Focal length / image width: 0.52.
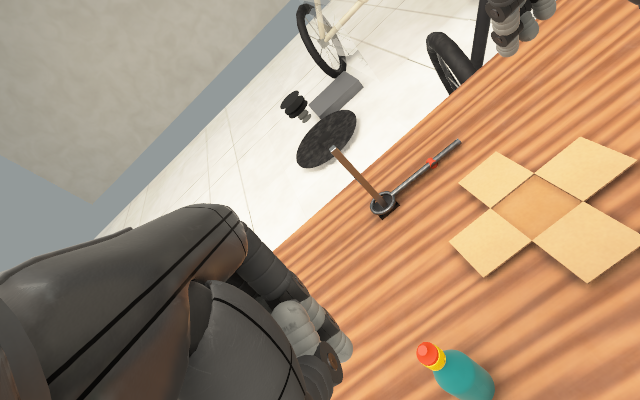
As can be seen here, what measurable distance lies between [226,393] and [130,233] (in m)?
0.043

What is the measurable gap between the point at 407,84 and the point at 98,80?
6427 mm

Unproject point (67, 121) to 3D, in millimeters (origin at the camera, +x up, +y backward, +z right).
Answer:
(1542, -6657, -4960)

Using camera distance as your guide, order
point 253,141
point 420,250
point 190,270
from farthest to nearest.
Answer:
point 253,141 > point 420,250 > point 190,270

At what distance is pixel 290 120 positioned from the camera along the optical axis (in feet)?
11.307

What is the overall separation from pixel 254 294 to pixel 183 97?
7.773 m

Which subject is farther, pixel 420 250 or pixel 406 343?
pixel 420 250

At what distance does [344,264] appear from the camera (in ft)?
2.680

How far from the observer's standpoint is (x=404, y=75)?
2591 mm

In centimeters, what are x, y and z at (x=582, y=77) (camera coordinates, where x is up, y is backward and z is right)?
(25.2, -69.7, 54.0)

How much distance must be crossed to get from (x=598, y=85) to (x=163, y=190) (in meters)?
5.018

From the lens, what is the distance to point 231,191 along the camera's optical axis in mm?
3374

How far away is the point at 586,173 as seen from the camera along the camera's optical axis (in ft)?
1.880

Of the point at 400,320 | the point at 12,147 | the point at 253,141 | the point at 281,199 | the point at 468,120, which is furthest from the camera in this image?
the point at 12,147

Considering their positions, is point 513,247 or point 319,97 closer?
point 513,247

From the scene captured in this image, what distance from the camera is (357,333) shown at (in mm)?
690

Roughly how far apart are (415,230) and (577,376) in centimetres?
36.3

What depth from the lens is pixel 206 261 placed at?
8.4 cm

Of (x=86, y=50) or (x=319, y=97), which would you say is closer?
(x=319, y=97)

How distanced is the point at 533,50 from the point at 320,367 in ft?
3.211

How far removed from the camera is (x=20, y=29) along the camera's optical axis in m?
5.738

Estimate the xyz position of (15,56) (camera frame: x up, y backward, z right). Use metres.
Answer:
(2.500, -5.905, -5.305)

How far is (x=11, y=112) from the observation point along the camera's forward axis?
6311 mm
